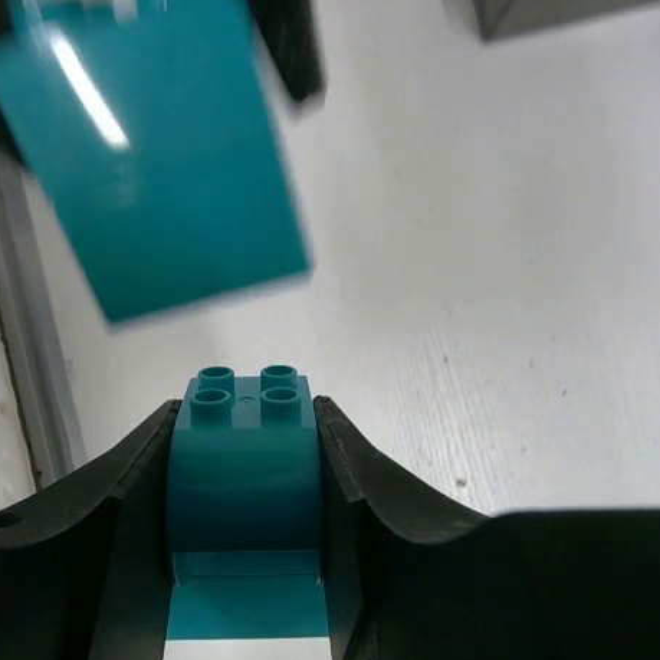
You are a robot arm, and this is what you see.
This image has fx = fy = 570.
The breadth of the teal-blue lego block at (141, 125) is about 1.2 inches.
